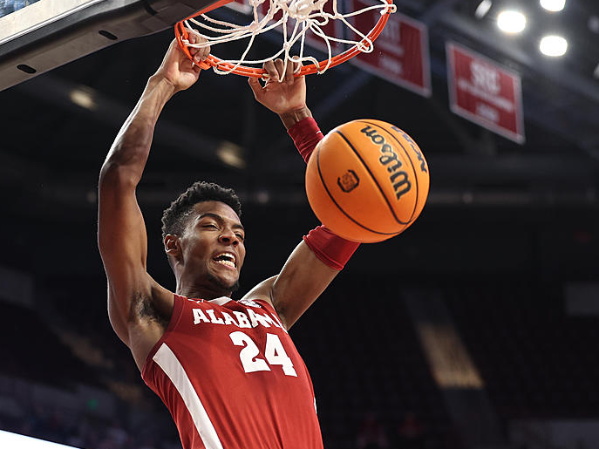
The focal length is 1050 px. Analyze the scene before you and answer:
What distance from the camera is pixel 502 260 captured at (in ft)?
56.4

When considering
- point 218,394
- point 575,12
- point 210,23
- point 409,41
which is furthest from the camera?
point 575,12

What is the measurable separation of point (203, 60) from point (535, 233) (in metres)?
14.6

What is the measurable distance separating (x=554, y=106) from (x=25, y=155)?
7108 mm

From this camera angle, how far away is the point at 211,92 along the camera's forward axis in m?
13.0

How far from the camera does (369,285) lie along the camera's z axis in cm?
1730

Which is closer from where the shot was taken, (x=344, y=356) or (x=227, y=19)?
(x=227, y=19)

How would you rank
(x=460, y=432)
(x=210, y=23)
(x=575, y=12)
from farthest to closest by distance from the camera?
(x=460, y=432)
(x=575, y=12)
(x=210, y=23)

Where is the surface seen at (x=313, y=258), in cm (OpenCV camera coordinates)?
(5, 12, 356)

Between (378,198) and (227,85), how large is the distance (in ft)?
31.5

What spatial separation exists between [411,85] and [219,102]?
5.44 metres

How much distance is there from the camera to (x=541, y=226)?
16286mm

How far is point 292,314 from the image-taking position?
351 centimetres

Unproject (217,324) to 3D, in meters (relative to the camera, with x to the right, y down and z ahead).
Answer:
(-0.24, 0.30, 3.08)

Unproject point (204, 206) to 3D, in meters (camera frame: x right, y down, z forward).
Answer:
(-0.31, -0.06, 3.38)

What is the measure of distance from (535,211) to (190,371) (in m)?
12.6

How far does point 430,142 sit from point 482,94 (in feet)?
19.1

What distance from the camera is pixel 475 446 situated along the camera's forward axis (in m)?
13.4

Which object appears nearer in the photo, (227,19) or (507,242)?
(227,19)

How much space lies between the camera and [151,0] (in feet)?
8.35

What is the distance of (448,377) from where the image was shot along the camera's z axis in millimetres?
15597

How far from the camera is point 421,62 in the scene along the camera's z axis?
8.65 metres

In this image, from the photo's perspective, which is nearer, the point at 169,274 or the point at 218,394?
the point at 218,394
